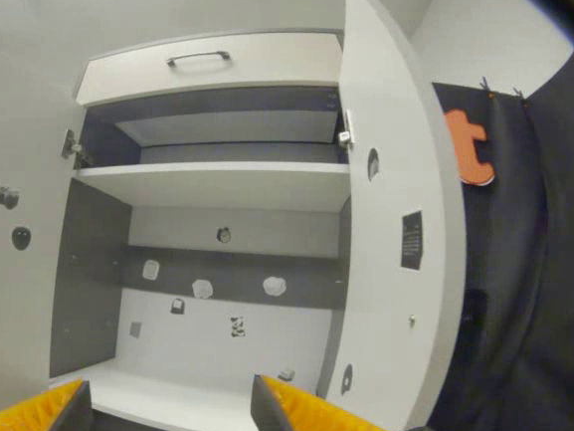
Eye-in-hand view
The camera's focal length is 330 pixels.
- Report the depth value at the spot at pixel column 386, row 65. (Unit: cm) Don't use digits.
- twenty-two centimetres
- How far back from the lens is the spot at pixel column 276, row 72, in cm? Don't use digits.
- forty-five centimetres
- Give an estimate of the distance between the cabinet at column 217, row 183 and the spot at pixel column 66, row 120. (Unit: cm) Don't use digits.
- twenty-nine centimetres
- Camera-to-spot at pixel column 433, row 253 range, in cm? Don't use digits.
- seventeen centimetres
- How far does the camera sit from the cabinet at column 217, row 183, in cm? Don't use digits.
- fifty-one centimetres
- What's the depth to the spot at pixel column 379, row 357, in cm? Don't use digits.
- twenty-two centimetres
- does the spot at pixel column 188, row 305 exceed 100 centimetres in distance from the camera
Answer yes or no.
- no
